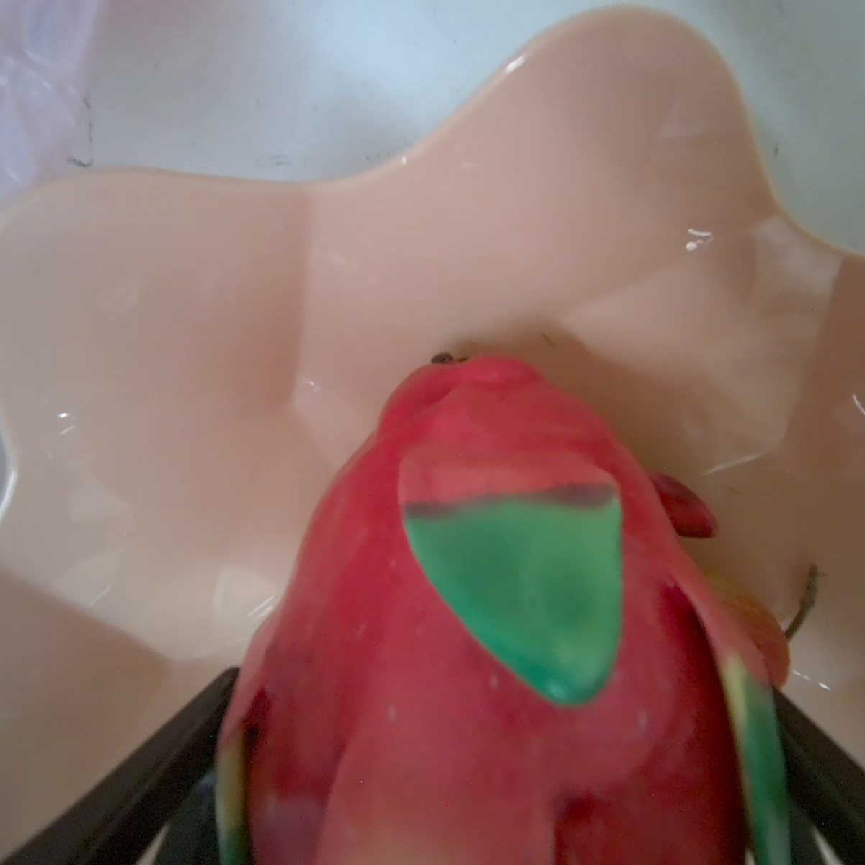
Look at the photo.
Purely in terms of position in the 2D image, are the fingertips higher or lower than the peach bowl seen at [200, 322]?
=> Lower
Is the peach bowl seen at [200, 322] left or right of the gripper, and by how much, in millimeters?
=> Left by 52mm
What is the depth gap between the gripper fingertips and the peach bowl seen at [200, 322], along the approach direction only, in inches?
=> About 1.1in
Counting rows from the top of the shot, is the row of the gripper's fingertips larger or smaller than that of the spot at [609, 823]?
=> Smaller
